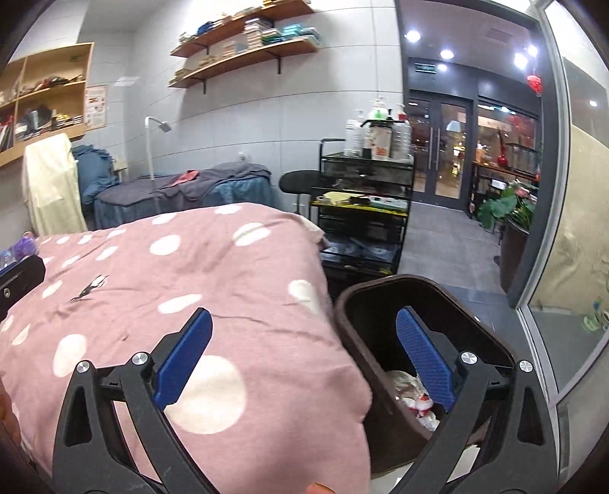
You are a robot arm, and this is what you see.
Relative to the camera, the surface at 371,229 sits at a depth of 34.6 in.
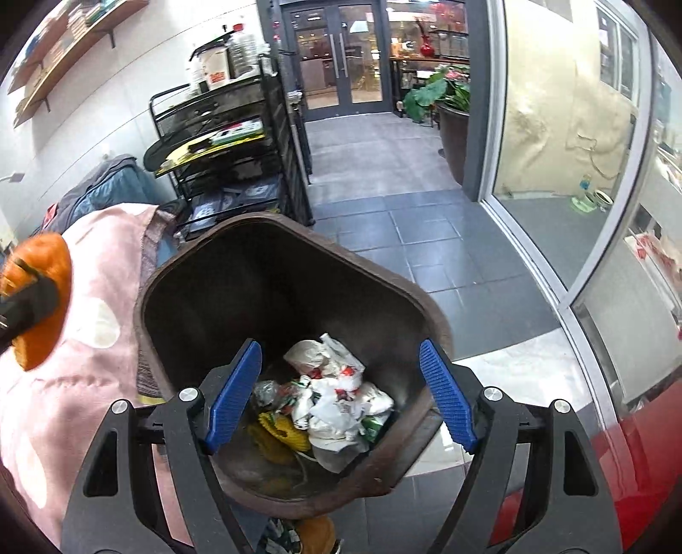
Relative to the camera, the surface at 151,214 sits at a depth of 15.4 in.
